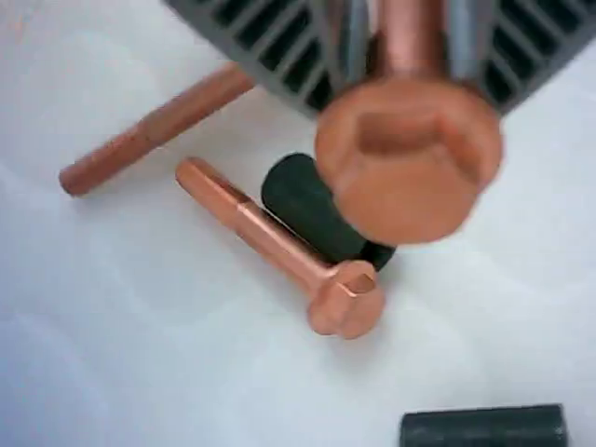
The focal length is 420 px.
Is the spot at [92, 167] less than 0.09 meters away from where the picture was taken? -> no
